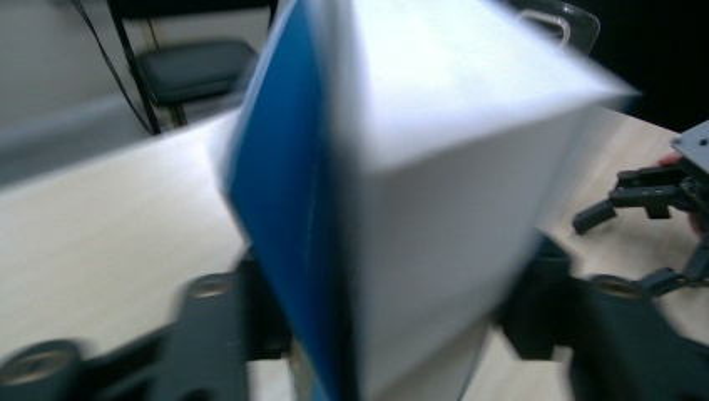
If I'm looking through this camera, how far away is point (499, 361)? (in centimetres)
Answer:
26.7 cm
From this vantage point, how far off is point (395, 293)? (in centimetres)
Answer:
6.5 cm
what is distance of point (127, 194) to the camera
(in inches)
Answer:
14.9 in
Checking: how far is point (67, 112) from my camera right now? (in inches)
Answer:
62.8 in
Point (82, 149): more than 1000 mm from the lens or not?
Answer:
yep
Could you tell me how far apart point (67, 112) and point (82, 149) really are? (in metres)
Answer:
0.237 m
